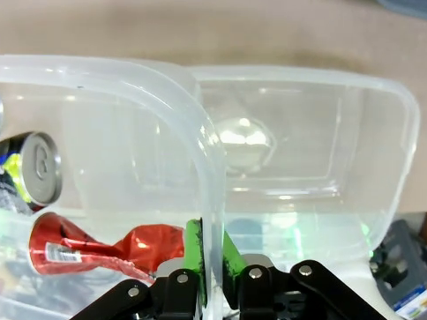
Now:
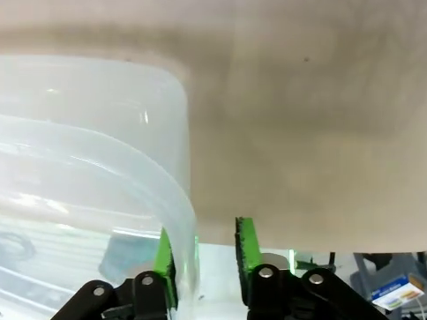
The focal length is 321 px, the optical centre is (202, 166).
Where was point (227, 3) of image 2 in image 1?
[379, 70]
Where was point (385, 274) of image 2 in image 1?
[402, 287]
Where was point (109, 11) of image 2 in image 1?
[328, 67]
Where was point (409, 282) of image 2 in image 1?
[426, 289]
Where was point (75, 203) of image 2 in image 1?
[267, 187]
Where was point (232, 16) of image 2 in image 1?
[381, 75]
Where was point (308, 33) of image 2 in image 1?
[408, 84]
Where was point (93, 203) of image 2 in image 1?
[281, 186]
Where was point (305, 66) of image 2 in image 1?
hidden
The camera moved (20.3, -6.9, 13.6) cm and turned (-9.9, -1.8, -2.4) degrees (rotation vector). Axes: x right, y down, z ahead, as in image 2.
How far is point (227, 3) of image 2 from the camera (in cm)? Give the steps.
Match in image 1: (379, 70)
Lens distortion: too large to triangulate
Depth: about 14.9 cm
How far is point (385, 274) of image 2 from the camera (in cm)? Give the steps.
Match in image 1: (402, 287)
Lens distortion: too large to triangulate
Depth: about 123.3 cm
